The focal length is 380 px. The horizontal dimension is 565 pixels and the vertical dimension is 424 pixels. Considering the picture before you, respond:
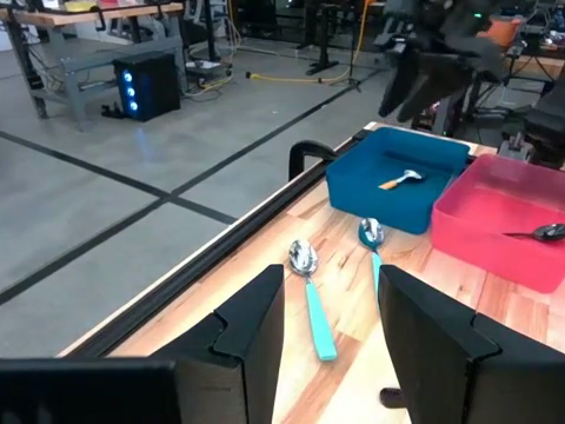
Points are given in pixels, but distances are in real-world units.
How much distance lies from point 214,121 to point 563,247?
3.04 meters

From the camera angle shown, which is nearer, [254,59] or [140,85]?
[140,85]

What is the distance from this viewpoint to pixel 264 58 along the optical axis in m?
5.15

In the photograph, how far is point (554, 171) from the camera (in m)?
0.62

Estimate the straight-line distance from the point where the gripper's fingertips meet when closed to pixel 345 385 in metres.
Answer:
0.31

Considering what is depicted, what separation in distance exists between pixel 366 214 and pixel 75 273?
1590mm

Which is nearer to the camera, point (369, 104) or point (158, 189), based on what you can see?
point (158, 189)

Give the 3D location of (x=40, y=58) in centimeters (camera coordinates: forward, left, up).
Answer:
(328.8, 204.5, 130.1)

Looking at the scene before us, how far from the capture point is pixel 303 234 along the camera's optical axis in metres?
0.59

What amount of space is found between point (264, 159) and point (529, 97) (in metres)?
2.34

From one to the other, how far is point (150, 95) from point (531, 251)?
3.33 meters

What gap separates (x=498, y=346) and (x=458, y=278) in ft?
1.61

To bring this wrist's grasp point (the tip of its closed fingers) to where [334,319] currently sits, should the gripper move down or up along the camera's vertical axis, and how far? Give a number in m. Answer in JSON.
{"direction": "down", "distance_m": 0.107}

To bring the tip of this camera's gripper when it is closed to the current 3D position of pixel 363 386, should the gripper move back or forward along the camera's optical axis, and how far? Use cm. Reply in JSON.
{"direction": "forward", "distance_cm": 26.4}

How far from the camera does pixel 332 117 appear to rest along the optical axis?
3.35m

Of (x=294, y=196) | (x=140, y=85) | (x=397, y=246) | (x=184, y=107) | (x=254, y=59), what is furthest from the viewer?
(x=254, y=59)

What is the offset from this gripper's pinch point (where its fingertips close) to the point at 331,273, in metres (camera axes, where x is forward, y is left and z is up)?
(0.405, -0.052, -0.064)

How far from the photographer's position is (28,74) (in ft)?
10.60

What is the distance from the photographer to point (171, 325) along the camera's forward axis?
44.3cm

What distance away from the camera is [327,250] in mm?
556

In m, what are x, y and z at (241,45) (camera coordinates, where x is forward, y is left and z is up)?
(5.661, 0.594, 2.461)

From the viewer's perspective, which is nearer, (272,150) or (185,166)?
(185,166)

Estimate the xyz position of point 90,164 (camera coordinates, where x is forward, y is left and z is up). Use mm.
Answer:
(2669, 1323, 328)

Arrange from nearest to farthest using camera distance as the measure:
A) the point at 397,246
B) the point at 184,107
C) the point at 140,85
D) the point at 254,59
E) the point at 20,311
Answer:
the point at 397,246
the point at 20,311
the point at 140,85
the point at 184,107
the point at 254,59

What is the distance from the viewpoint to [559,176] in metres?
0.62

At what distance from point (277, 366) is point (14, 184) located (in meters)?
2.92

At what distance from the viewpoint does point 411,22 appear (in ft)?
1.38
